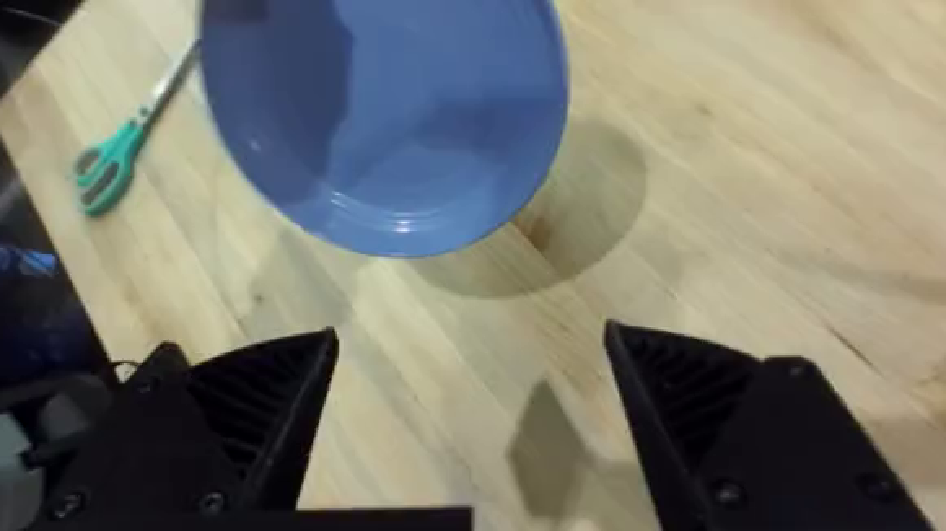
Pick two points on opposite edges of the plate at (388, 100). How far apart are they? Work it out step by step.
Physical size ≈ 17.1 cm
Edges: (218, 128), (562, 128)
Size in pixels = 562 − 218 = 344 px
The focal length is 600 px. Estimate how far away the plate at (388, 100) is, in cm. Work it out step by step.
Distance from the camera = focal length × physical size ÷ size in pixels = 600 × 17.1 ÷ 344 = 29.8 cm
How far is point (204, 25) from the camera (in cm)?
28.0
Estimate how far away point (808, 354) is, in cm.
35.2
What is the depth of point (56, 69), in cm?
70.9
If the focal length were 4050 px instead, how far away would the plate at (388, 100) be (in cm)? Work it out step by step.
Distance from the camera = focal length × physical size ÷ size in pixels = 4050 × 17.1 ÷ 344 = 201.3 cm
